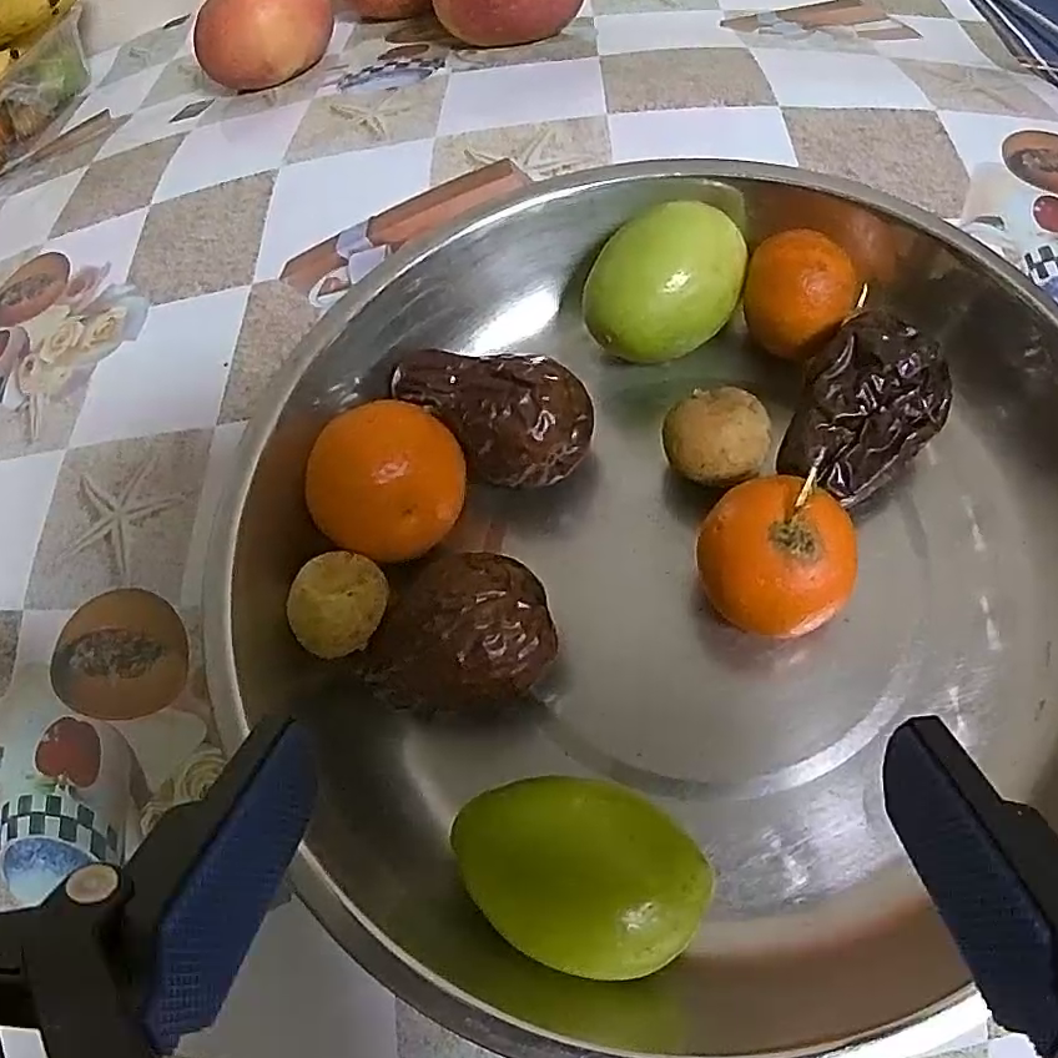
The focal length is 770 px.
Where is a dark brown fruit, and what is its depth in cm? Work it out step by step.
Location: (519, 416)
Endpoints: (487, 483), (495, 356)
Size in pixels = √((495 - 487)² + (483 - 356)²) = 127 px
Real size ≈ 3.1 cm
Depth = focal length · real size / size in pixels = 770 · 3.1 / 127 = 18.8 cm
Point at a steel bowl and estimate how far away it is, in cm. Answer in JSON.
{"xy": [1024, 595], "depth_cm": 17.5}
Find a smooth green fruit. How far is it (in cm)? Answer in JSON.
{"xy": [582, 871], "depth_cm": 13.2}
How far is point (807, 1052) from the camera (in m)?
0.107
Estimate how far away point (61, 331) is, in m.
0.254
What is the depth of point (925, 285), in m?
0.201
